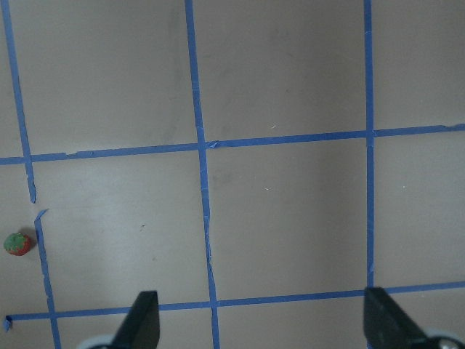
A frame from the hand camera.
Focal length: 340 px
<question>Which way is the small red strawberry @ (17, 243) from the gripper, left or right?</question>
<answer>Left</answer>
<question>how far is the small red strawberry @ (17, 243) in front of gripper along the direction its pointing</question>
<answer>292 mm</answer>
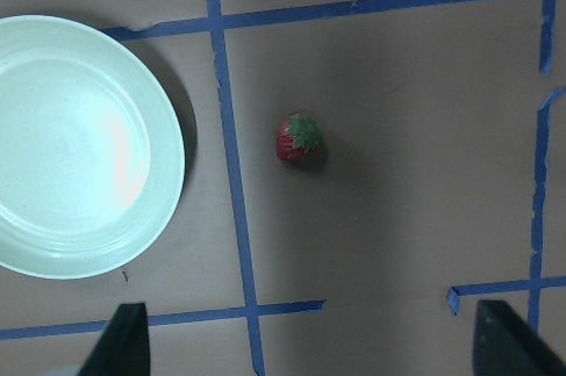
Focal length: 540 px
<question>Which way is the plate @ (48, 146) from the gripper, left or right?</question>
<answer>Left</answer>
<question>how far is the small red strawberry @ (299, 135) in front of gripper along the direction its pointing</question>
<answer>236 mm</answer>
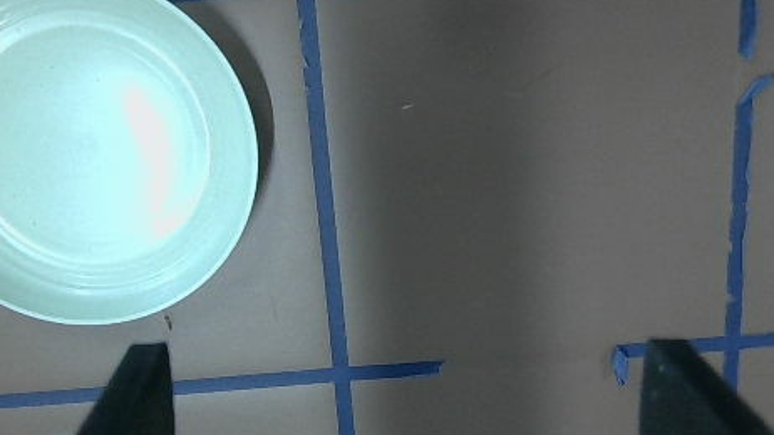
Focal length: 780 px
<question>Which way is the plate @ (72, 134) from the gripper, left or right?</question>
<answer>Left</answer>
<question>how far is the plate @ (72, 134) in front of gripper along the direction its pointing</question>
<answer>278 mm</answer>
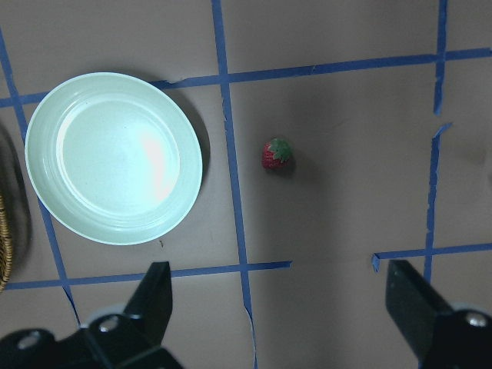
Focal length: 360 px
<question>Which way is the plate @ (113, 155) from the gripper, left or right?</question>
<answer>Left</answer>
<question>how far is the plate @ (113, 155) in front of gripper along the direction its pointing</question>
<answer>262 mm</answer>
